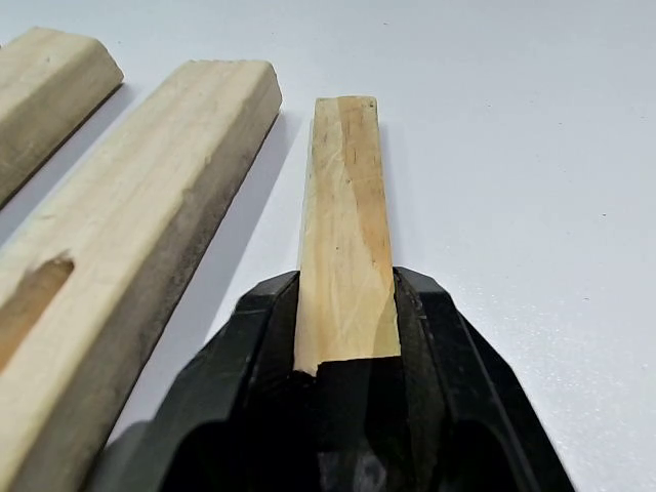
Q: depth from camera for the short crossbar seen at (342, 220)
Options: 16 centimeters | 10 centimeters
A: 10 centimeters
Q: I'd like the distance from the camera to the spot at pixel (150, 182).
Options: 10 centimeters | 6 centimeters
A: 10 centimeters
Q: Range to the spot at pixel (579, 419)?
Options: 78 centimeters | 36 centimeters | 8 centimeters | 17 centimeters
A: 8 centimeters
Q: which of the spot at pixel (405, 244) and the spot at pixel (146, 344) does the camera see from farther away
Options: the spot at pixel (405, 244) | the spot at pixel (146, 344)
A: the spot at pixel (405, 244)
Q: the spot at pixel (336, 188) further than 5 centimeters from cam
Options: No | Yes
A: Yes
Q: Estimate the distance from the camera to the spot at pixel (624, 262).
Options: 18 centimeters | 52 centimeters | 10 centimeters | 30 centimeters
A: 10 centimeters
